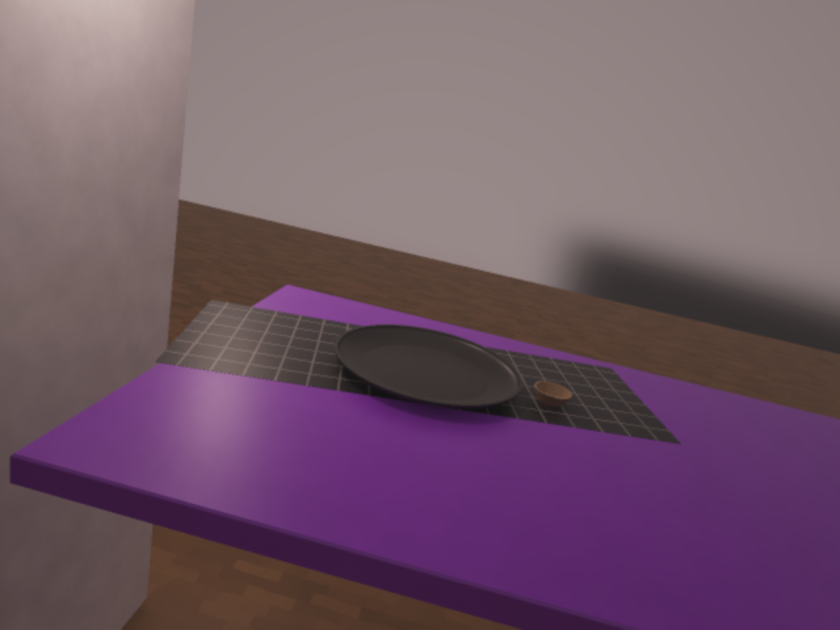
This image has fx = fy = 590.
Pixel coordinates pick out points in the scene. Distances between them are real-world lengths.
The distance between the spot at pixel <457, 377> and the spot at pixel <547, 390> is 13 centimeters.
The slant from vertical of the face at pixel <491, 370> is 77°.
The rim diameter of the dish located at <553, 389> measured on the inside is 5 centimeters.
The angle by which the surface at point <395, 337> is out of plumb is 75°.
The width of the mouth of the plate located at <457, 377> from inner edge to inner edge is 25 centimeters.
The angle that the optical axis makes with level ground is 17°.
